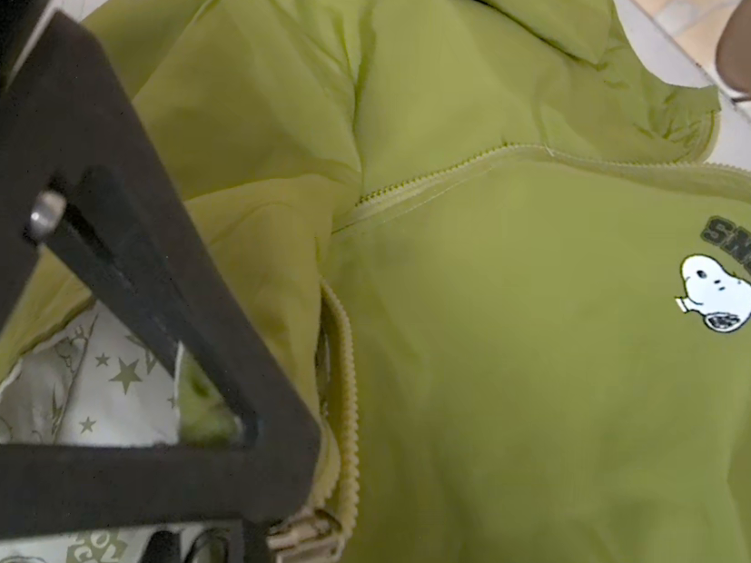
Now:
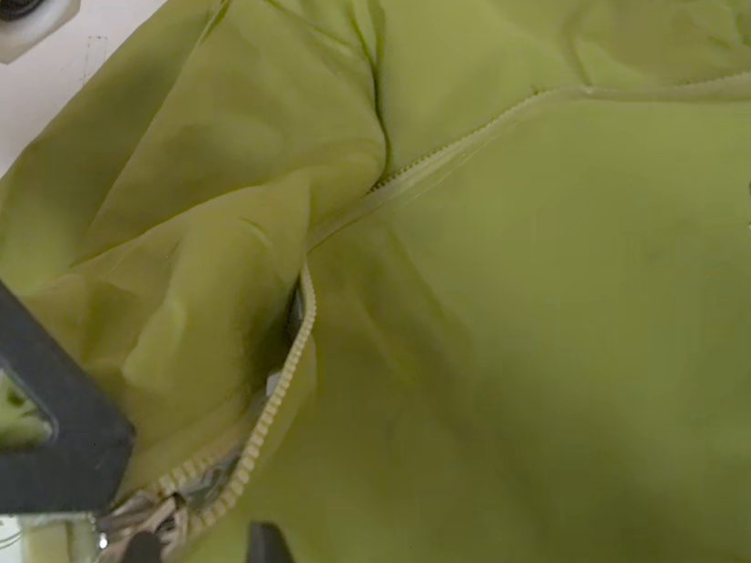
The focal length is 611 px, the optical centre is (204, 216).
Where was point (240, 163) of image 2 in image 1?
[228, 157]
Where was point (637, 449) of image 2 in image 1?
[556, 482]
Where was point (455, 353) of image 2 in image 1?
[407, 376]
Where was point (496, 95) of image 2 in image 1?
[471, 139]
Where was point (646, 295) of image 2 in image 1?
[581, 346]
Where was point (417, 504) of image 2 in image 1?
[364, 518]
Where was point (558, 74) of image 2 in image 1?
[526, 130]
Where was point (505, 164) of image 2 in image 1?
[473, 206]
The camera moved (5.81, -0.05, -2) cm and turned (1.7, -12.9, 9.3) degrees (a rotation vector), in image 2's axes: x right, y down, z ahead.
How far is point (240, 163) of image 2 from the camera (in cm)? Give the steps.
Match in image 1: (228, 157)
Lens distortion: small
Corrected for the turn = (228, 157) rotated by (-1.7, 12.9, -9.3) degrees = (360, 159)
Disparity in x = 360 - 240 = 120 px
Pixels from centre = 360 - 204 = 156 px
Depth = (focal length * move right - pixels from centre * move ahead) / disparity = (611 * 5.81 - 156 * (-2)) / 120 = (3549.91 - (-312)) / 120 = 3861.91 / 120 = 32.2 cm
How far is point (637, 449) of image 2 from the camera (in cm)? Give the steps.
Match in image 1: (556, 482)
Lens distortion: small, but non-square pixels can throw off triangulation
Estimated depth ≈ 25.3 cm
